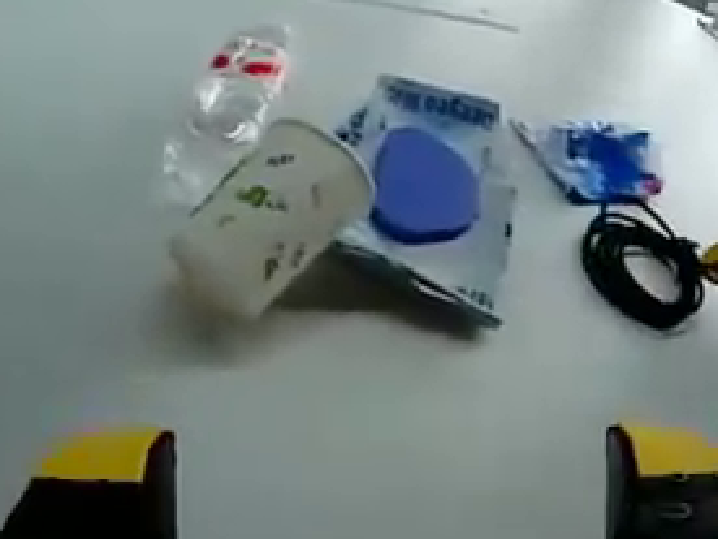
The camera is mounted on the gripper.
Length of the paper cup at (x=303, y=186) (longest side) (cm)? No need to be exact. 9 centimetres
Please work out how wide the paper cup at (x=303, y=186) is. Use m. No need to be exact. 0.05 metres
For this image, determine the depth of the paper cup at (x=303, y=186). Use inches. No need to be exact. 9 inches
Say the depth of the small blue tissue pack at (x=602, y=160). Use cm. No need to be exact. 47 centimetres
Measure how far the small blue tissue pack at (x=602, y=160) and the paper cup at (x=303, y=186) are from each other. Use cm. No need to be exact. 33 centimetres
